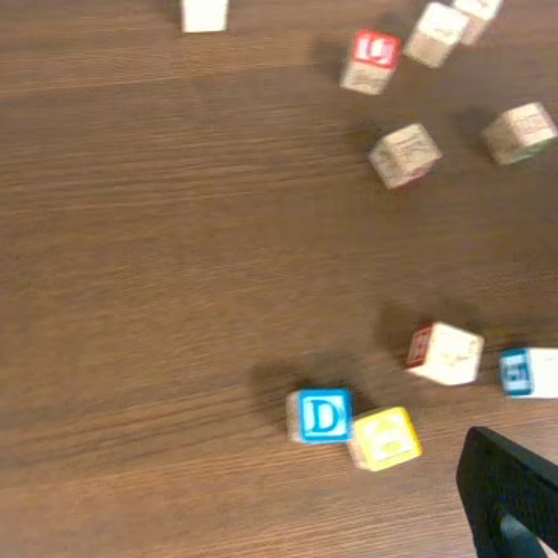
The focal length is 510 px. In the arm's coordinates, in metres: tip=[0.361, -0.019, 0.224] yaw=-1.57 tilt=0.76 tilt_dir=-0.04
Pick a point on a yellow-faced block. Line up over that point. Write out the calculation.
Yellow-faced block: pixel (385, 444)
Going straight down, the gripper lands at: (195, 443)
Gap right in the picture ≈ 0.112 m
Gap up in the picture ≈ 0.000 m
Picture right, in the arm's axes = (cos(yaw), sin(yaw)) = (cos(-1.57), sin(-1.57)) = (0.001, -1.000)
Picture up, in the arm's axes = (-sin(yaw), cos(yaw)) = (1.000, 0.001)
Move = gap right × picture right + gap up × picture up = 0.112 × (0.001, -1.000) + 0.000 × (1.000, 0.001) = (0.000, -0.112) m
Target = tip + move = (0.361, -0.019) + (0.000, -0.112) = (0.361, -0.131) m
Length of the move = √(0.000² + (-0.112)²) = 0.112 m
Lined up already (within 0.02 m)? 0.112 ≥ 0.02, so no
